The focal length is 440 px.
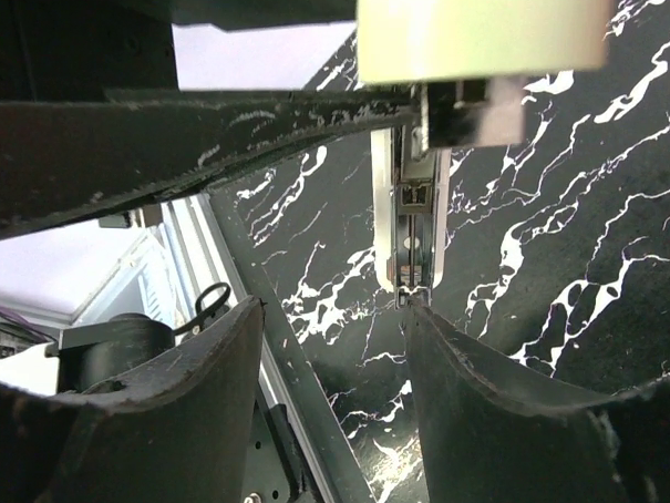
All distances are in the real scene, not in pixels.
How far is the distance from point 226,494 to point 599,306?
0.236m

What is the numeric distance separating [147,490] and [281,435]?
0.304 metres

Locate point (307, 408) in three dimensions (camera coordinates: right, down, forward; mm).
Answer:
(-22, 127, 350)

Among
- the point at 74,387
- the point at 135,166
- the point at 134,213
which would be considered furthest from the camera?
the point at 74,387

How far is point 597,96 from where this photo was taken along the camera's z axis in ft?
0.960

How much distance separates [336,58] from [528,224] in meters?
0.302

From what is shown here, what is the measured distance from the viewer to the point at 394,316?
326 mm

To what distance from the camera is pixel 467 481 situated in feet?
0.252

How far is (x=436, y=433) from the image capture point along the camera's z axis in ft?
0.326

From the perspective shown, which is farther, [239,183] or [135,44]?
[239,183]

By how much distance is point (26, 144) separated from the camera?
0.205 feet

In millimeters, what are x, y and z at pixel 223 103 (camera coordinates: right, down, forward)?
(-20, -27, 78)

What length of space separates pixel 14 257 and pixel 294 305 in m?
0.399

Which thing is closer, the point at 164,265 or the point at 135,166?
the point at 135,166

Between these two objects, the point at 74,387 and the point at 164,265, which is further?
the point at 164,265

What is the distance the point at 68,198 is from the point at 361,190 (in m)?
0.332

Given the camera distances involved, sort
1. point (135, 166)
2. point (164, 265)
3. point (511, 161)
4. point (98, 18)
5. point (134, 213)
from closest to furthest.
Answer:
point (135, 166), point (98, 18), point (134, 213), point (511, 161), point (164, 265)

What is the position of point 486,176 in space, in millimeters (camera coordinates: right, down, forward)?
(113, -56, 321)

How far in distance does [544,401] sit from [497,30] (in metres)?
0.050

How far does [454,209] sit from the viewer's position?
0.327 m

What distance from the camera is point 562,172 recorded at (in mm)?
289

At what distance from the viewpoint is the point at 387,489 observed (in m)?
0.284

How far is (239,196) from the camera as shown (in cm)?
49.4
